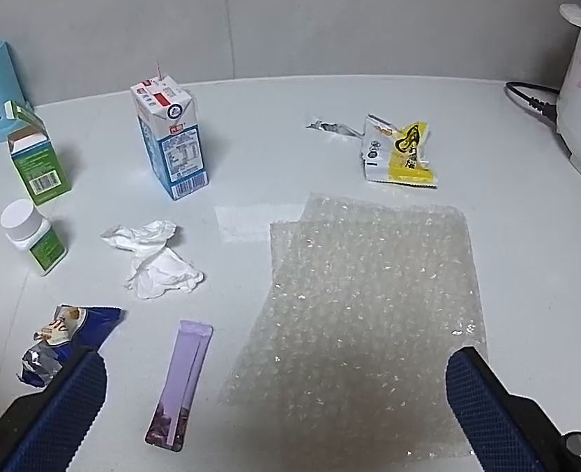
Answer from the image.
What is the depth value of pixel (419, 148), in centimeters? Number only.

46.2

Checking: how far is pixel (548, 38) from my camera right now, in centimeters? Number only.

51.6

Report the point-to-point distance between pixel (439, 54) and pixel (225, 295). Measure in centimeters. Number only.

45.4

Pixel (92, 192) — depth, in centimeters? Number only.

44.5

Order pixel (225, 295) and pixel (439, 54) by distance to the camera: which is closest?

pixel (225, 295)

